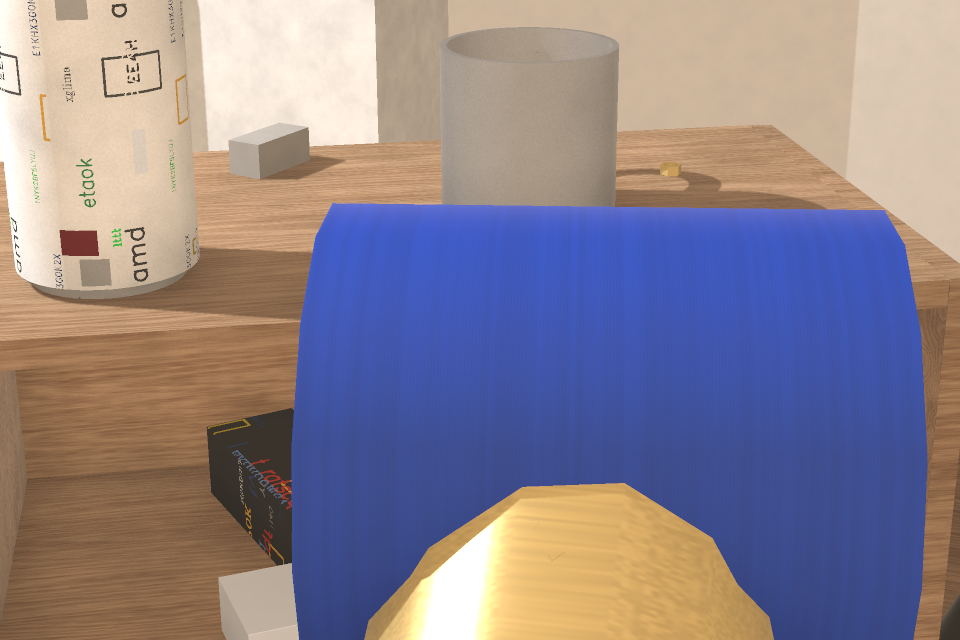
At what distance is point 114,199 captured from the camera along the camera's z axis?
667 mm

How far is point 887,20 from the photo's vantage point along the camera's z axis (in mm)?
3710

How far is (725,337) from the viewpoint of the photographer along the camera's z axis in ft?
0.962

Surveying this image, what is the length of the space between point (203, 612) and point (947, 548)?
352 millimetres

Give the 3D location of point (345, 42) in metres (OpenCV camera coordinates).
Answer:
(-0.200, -0.414, 2.486)

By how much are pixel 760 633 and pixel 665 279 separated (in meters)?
0.065

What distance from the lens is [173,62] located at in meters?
0.671

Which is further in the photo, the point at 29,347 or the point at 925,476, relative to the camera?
the point at 29,347

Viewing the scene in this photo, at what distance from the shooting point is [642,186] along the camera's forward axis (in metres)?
0.836

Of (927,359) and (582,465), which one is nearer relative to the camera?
(582,465)

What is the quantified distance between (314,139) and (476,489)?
230.7 cm

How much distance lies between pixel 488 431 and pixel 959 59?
3655mm

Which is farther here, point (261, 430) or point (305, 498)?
point (261, 430)

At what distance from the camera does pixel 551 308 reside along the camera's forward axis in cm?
29.9

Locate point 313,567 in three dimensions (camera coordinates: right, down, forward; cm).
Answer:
(-2.9, 4.4, 29.4)

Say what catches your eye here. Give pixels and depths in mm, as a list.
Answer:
- mug (529,117): 737 mm
- block (269,150): 854 mm

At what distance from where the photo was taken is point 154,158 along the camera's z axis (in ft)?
2.204

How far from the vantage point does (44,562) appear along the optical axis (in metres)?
0.857
